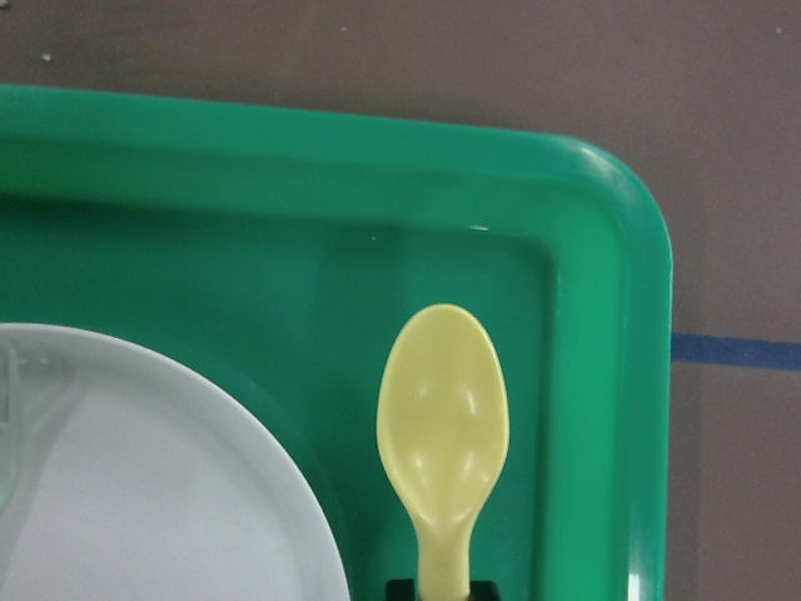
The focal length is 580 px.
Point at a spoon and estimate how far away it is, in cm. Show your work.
Position in the image: (443, 413)
Endpoints: (379, 452), (506, 452)
Apparent size = 506 - 379 = 127 px
True size ≈ 3.3 cm
Distance from the camera = focal length · true size / apparent size = 580 · 3.3 / 127 = 15.1 cm
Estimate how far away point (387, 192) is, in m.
0.174
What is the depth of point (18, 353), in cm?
16.4
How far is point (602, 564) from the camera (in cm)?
17.2
